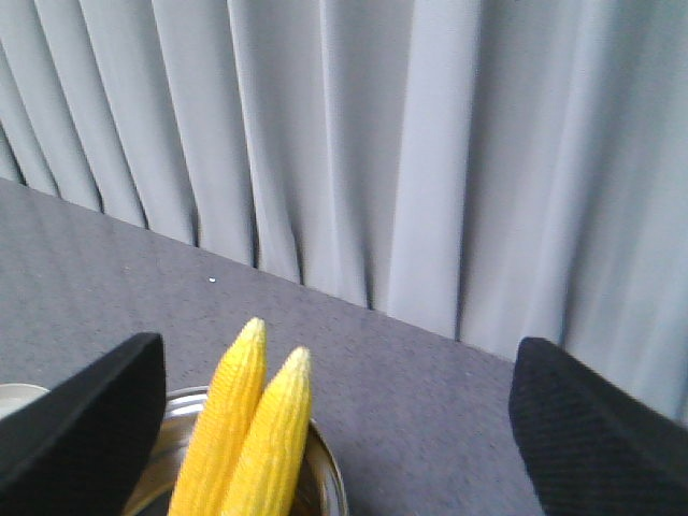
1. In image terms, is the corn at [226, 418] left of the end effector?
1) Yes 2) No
1
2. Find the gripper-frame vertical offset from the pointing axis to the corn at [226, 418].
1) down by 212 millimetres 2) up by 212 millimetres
1
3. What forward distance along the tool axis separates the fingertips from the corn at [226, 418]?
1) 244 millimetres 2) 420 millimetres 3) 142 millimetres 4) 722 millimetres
1
